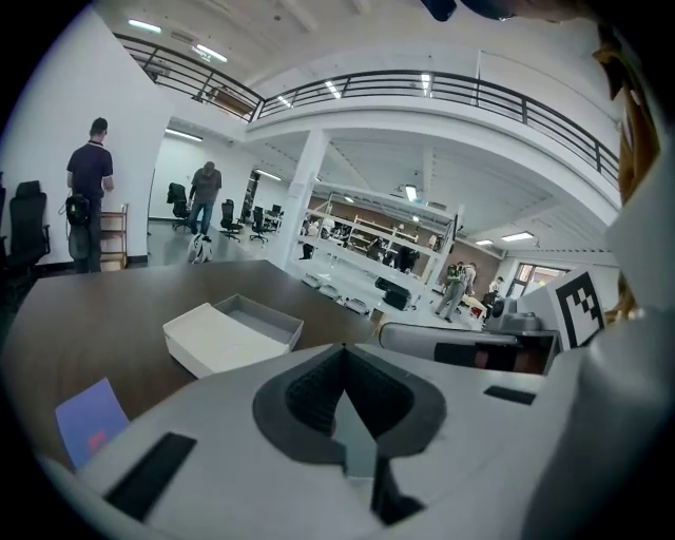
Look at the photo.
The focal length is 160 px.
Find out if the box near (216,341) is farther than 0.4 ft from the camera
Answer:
Yes.
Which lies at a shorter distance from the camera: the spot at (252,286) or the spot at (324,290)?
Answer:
spot at (252,286)
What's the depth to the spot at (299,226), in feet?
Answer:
8.0
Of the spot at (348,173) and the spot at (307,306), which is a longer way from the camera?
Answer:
spot at (348,173)
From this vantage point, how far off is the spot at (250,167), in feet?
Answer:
14.9
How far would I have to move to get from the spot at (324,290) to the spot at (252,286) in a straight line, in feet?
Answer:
6.0
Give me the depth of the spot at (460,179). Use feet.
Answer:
7.7
